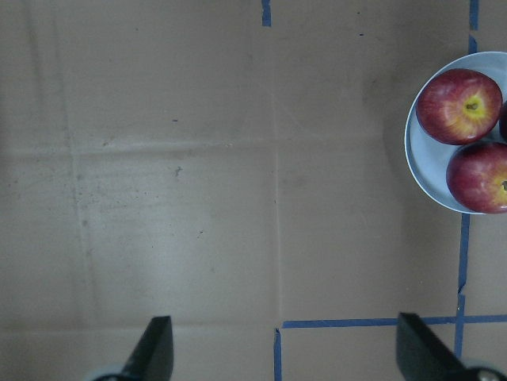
Aligning the claw with the darker apple at (458, 106) in the tool frame takes 0.186 meters to the right and 0.120 meters up.
The plate at (428, 155) sits 0.345 meters from the gripper's fingertips.
The along-axis distance from the fingertips to the darker apple at (458, 106) works out to 0.217 meters.
